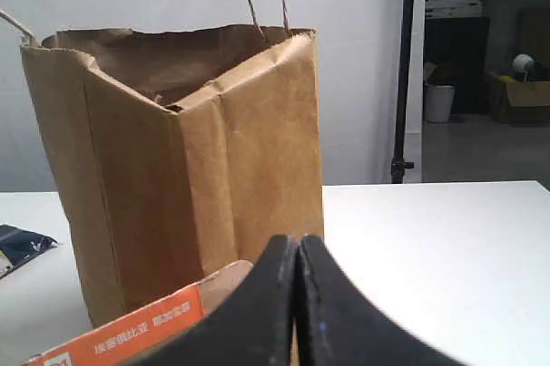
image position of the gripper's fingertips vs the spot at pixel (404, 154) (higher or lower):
lower
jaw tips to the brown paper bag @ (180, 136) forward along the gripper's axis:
5 in
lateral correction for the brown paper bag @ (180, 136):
left
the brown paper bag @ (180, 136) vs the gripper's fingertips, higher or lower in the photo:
higher
